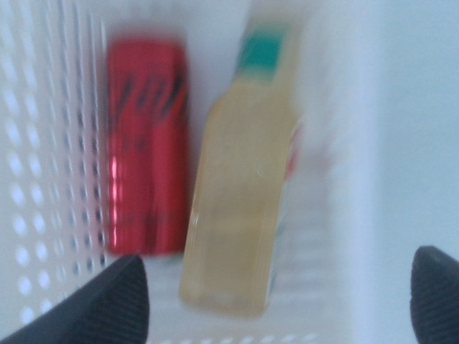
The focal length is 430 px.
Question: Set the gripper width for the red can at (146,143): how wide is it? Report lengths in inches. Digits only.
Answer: 1.8

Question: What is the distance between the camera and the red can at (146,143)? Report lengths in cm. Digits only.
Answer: 25.2

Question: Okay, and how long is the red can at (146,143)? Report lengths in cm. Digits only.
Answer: 12.8

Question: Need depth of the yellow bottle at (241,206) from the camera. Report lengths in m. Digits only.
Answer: 0.231

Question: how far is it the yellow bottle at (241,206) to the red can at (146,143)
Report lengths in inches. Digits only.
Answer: 2.7

